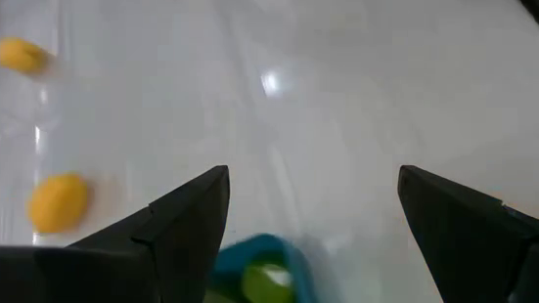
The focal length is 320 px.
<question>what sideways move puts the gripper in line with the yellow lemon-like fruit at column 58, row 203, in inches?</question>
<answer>left 10.3</answer>
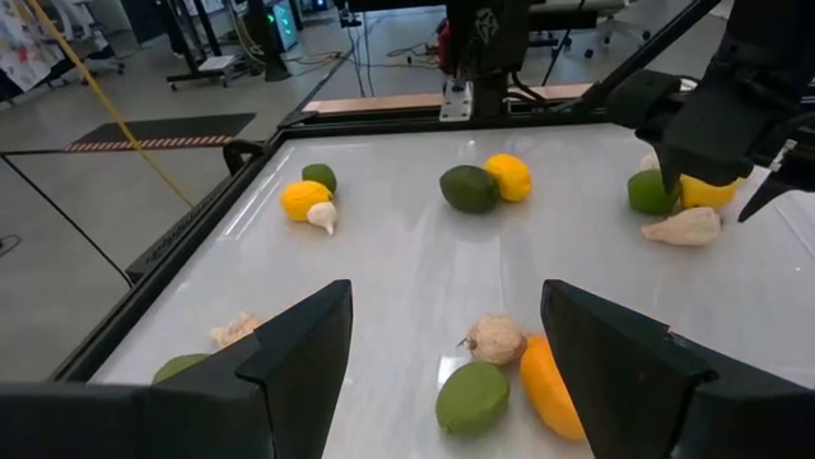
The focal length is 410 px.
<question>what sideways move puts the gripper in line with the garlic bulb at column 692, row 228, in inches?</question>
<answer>right 10.3</answer>
